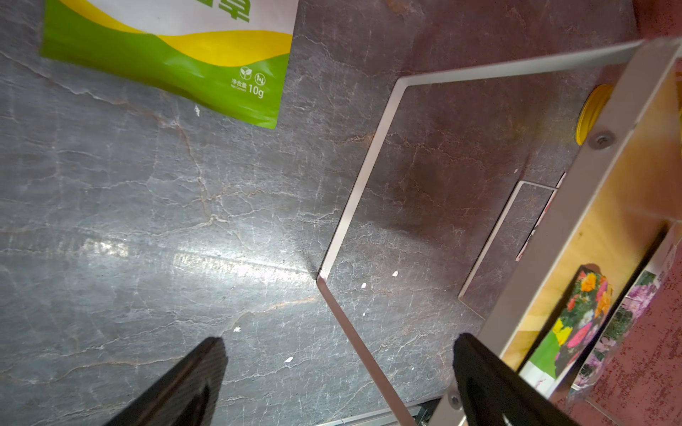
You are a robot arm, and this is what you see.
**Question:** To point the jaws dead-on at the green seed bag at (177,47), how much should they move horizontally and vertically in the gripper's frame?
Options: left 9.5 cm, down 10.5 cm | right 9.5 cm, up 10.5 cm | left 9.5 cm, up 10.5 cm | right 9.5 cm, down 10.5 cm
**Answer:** left 9.5 cm, up 10.5 cm

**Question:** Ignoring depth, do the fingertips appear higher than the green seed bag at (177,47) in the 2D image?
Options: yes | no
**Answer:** no

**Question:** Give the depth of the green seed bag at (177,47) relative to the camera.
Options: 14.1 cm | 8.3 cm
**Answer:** 14.1 cm

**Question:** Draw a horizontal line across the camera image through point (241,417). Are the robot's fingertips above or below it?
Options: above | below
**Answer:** above

